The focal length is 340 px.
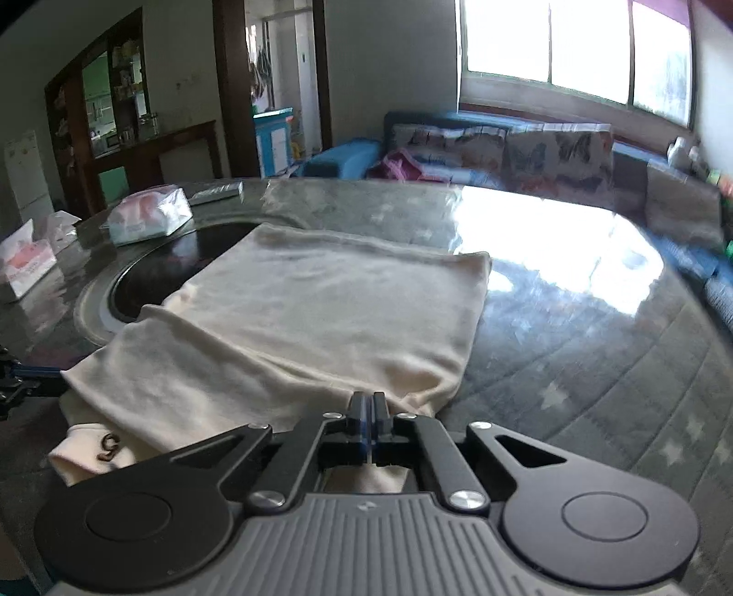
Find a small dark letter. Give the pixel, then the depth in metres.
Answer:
(109, 446), 0.154 metres

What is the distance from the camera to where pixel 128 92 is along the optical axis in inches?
84.53

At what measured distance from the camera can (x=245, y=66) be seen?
75.61 inches

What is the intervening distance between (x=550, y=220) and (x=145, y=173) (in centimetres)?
307.1

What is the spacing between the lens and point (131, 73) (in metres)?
2.062

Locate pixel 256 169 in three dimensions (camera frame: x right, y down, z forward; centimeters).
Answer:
(-88.0, -119.2, 246.1)

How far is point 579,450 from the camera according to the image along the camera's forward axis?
16.1 centimetres

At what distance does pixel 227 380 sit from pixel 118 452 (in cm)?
8.7

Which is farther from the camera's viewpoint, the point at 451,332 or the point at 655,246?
the point at 655,246

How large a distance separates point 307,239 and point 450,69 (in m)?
1.820

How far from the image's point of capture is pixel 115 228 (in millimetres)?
419

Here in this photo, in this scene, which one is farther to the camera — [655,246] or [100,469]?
[655,246]

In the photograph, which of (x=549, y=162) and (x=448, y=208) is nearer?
(x=448, y=208)

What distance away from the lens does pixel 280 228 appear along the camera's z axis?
15.80 inches

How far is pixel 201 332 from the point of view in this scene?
223 mm

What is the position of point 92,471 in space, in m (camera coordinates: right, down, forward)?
(-0.159, 0.089, 0.135)

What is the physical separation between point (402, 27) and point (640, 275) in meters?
1.948

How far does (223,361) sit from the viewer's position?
20.8cm
